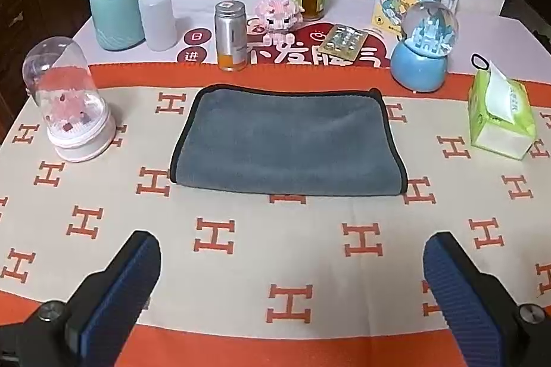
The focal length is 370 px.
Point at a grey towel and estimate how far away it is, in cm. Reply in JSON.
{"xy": [288, 143], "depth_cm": 50.0}
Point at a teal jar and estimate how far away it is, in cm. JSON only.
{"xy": [116, 12], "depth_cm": 59.8}
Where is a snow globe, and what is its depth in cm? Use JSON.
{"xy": [425, 47], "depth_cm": 56.0}
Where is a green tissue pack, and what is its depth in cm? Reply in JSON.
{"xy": [502, 116], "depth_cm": 48.5}
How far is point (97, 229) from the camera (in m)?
0.405
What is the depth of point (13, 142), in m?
0.490
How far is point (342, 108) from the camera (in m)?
0.552
